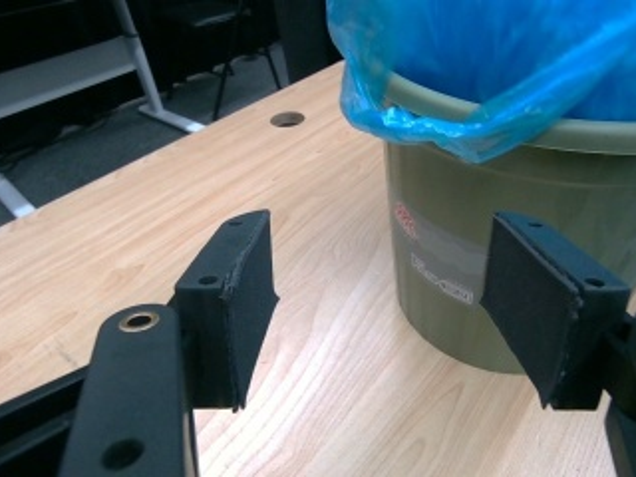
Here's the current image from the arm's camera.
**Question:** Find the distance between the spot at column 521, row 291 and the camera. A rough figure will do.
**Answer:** It's roughly 9 cm from the lens.

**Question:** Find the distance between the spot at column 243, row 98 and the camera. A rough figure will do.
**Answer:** It's roughly 224 cm from the lens.

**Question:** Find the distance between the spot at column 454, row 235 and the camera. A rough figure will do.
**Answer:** It's roughly 23 cm from the lens.

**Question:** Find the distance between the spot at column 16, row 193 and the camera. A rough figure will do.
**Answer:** It's roughly 170 cm from the lens.

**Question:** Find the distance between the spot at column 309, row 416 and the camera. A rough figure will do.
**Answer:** It's roughly 29 cm from the lens.

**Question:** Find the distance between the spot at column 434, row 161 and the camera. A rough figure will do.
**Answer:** It's roughly 21 cm from the lens.

